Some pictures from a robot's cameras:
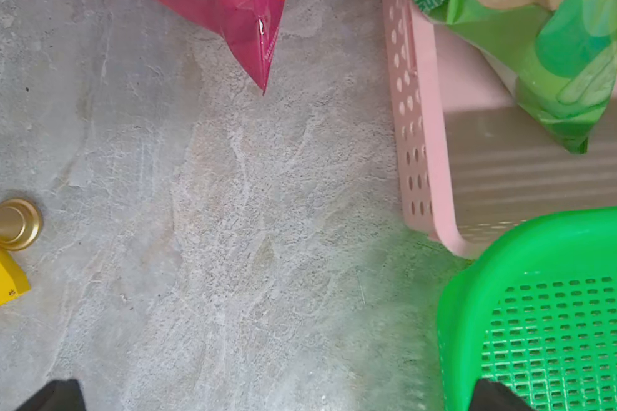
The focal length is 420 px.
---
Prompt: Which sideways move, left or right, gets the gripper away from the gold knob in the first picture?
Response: Right

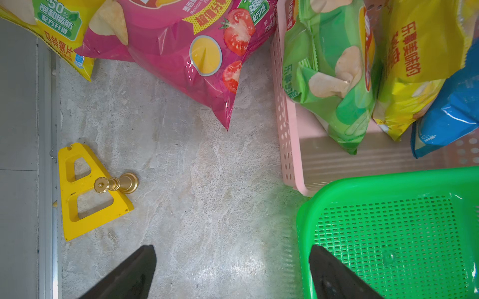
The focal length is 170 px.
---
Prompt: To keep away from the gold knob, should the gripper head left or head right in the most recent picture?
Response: Right

